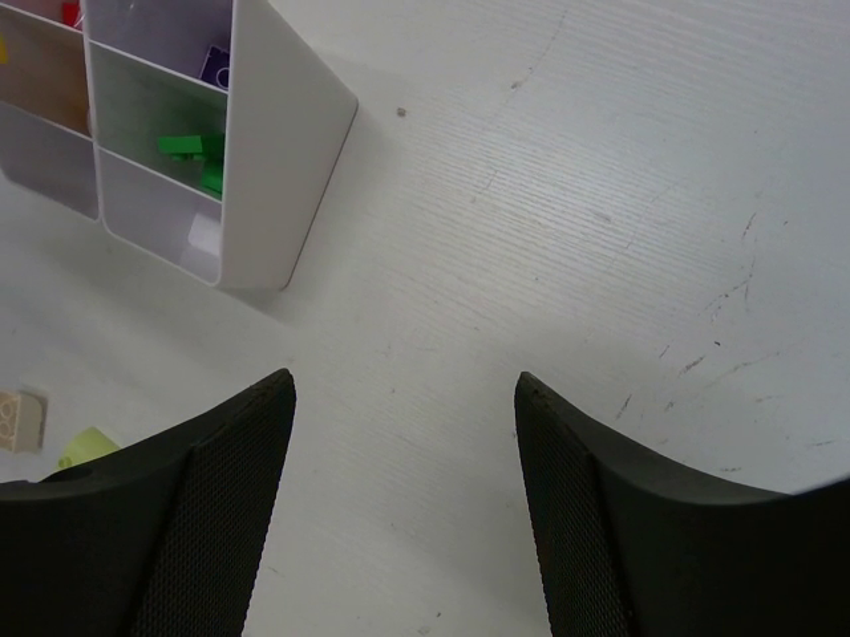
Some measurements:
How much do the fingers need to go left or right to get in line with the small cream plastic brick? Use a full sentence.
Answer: The lateral move that lines the hand up with the small cream plastic brick is 31.5cm left.
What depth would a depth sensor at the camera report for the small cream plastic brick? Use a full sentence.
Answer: The distance from the camera to the small cream plastic brick is 40.8cm.
